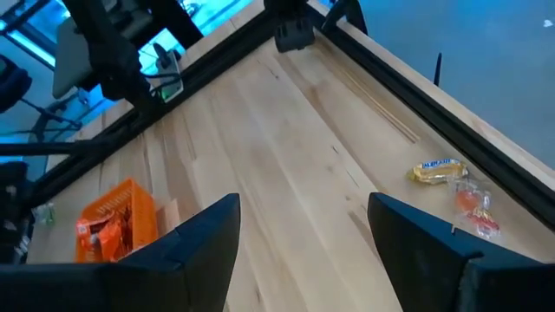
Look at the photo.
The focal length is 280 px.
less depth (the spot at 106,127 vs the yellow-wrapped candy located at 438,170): the yellow-wrapped candy located at 438,170
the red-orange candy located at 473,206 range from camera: 0.268 meters
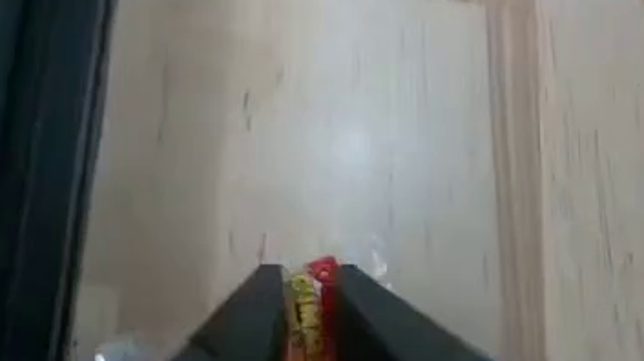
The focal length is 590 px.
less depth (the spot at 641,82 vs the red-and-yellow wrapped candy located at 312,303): the red-and-yellow wrapped candy located at 312,303
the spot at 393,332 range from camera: 0.078 meters
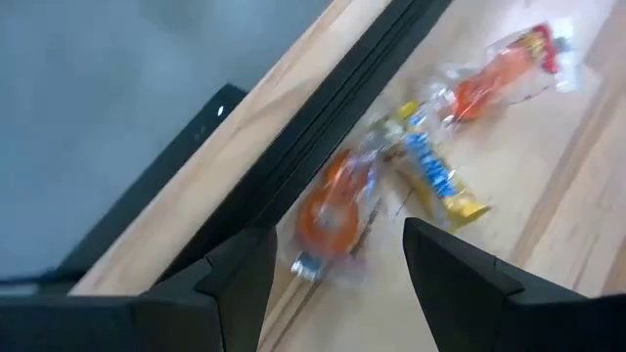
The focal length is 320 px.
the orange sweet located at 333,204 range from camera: 0.128 meters
